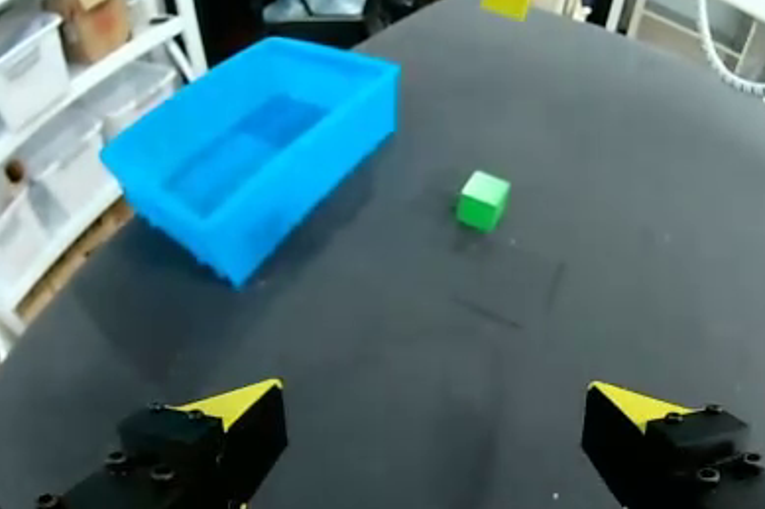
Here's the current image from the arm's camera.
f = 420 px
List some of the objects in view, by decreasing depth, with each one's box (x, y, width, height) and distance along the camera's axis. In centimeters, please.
- clear plastic storage box: [88, 61, 89, 79]; 107.4 cm
- blue plastic bin: [100, 39, 299, 248]; 35.0 cm
- green cube: [456, 171, 55, 61]; 30.3 cm

